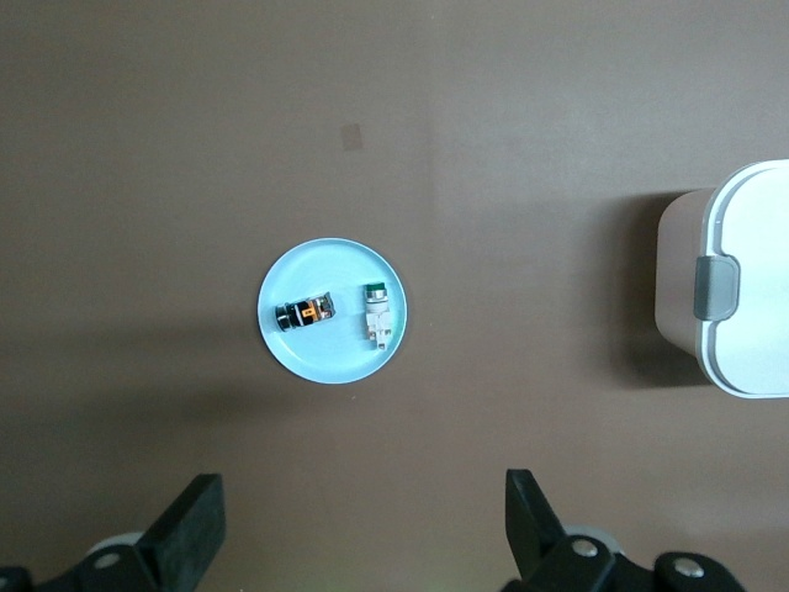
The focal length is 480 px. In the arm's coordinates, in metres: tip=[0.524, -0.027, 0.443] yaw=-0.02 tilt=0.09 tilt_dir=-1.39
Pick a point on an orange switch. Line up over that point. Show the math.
Orange switch: pixel (306, 315)
Where the gripper would land: (384, 292)
Offset right in the image ≈ -0.095 m
Offset up in the image ≈ -0.024 m
Image right, in the arm's axes = (cos(yaw), sin(yaw)) = (cos(-0.02), sin(-0.02)) = (1.000, -0.020)
Image up, in the arm's axes = (-sin(yaw), cos(yaw)) = (0.020, 1.000)
Move = offset right × image right + offset up × image up = -0.095 × (1.000, -0.020) + (-0.024) × (0.020, 1.000) = (-0.095, -0.022) m
Target = tip + move = (0.524, -0.027) + (-0.095, -0.022) = (0.429, -0.049) m
Distance to move = √((-0.095)² + (-0.022)²) = 0.098 m
Lined up already (within 0.02 m)? 0.098 ≥ 0.02, so no
